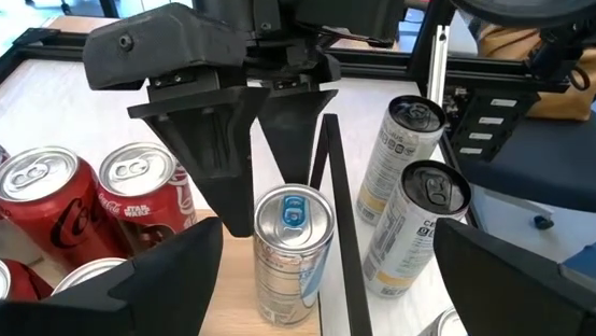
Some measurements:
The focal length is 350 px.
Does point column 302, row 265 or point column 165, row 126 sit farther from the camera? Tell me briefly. Farther: point column 302, row 265
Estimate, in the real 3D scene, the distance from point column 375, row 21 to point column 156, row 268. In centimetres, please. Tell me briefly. Around 14.0 cm, point to point.
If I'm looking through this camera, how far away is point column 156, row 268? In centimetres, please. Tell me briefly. Maybe 7.0 cm.
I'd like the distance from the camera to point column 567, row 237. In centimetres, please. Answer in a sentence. The depth is 141.7 cm.
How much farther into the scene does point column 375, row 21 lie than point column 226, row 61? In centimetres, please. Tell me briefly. Around 3.5 cm deeper.
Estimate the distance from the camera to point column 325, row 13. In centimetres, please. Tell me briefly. Approximately 16.5 cm.
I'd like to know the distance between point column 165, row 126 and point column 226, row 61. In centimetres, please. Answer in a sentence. My estimate is 4.6 cm.
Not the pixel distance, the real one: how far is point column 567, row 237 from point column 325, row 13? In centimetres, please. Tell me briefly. About 168.2 cm.
